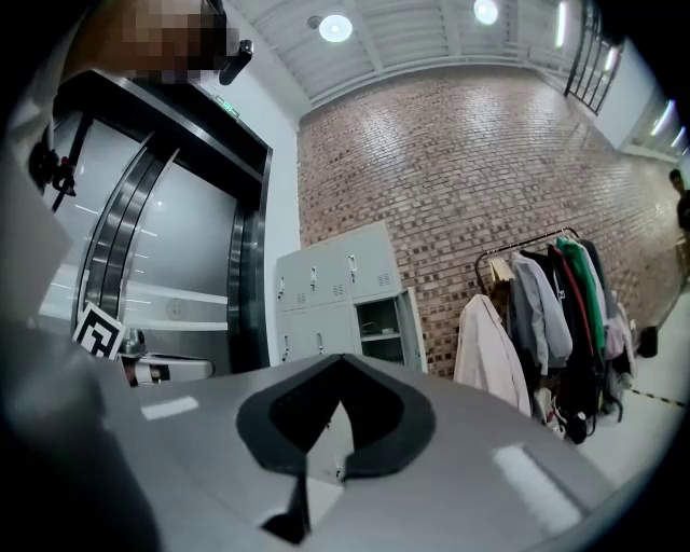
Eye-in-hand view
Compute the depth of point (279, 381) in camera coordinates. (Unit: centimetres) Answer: about 6.2 cm
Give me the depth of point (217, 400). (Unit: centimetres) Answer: about 4.0 cm
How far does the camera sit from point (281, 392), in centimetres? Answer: about 5.3 cm
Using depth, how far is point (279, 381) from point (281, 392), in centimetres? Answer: about 1.0 cm
